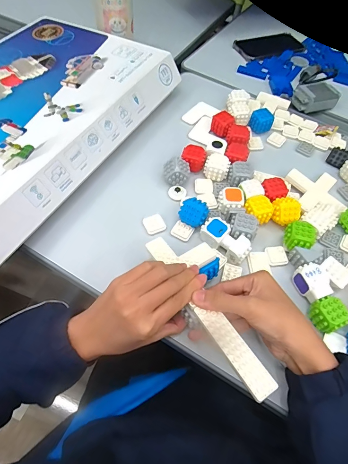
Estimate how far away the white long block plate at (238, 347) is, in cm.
30.6
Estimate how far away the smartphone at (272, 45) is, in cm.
73.5
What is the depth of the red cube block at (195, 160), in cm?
50.0
